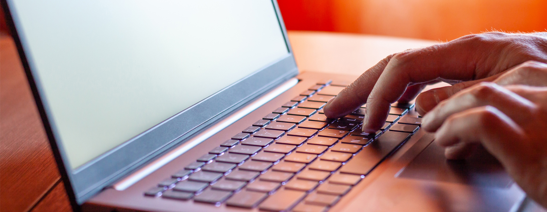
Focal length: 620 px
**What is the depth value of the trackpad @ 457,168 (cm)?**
40.7 cm

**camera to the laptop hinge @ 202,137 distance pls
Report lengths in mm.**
485 mm

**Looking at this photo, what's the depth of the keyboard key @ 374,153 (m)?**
0.439 m

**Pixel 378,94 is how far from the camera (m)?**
0.474 m

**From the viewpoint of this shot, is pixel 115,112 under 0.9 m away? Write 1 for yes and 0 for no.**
1

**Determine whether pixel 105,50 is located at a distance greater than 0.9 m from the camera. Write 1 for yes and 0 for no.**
0

